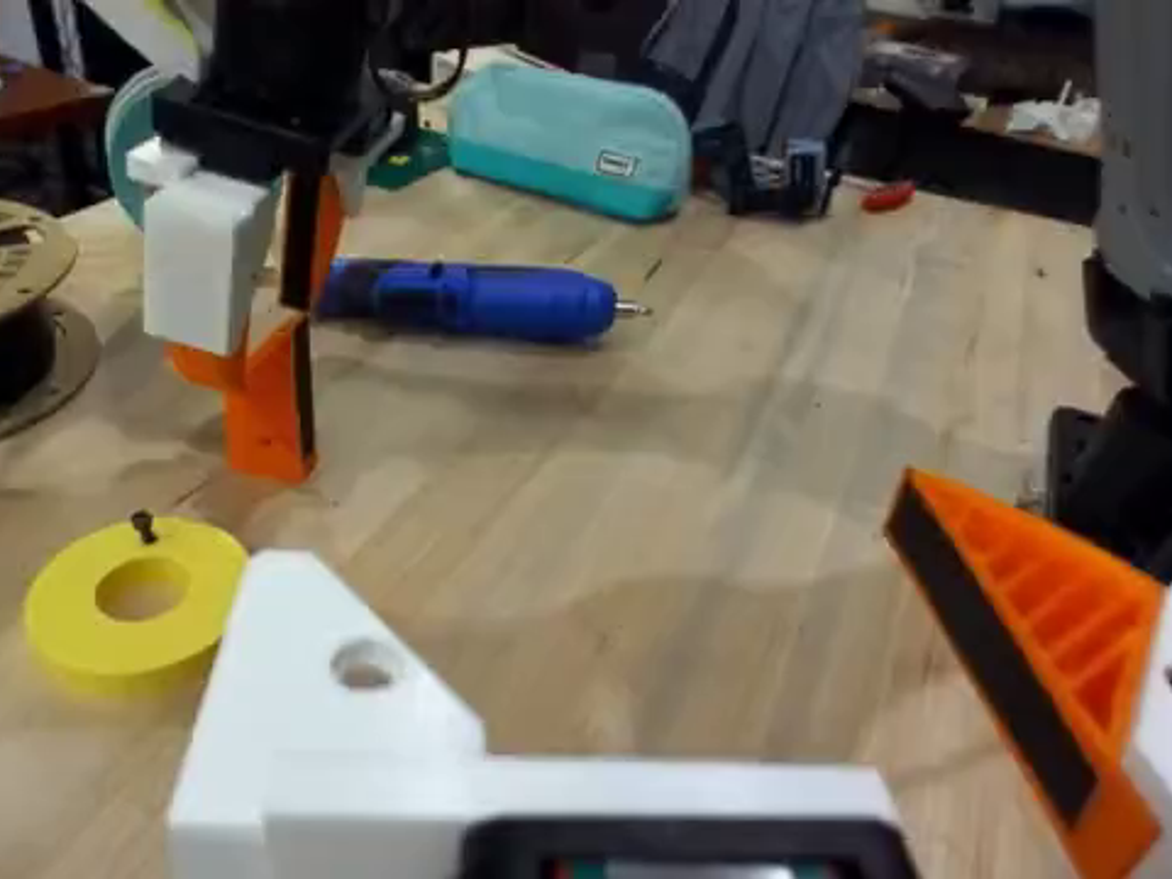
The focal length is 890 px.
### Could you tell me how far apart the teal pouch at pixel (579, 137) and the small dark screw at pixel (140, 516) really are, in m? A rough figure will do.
0.53 meters

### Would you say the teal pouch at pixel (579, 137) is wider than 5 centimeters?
yep

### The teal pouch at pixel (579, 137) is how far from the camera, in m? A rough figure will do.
0.76 meters

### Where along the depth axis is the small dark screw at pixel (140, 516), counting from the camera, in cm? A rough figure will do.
38 centimeters

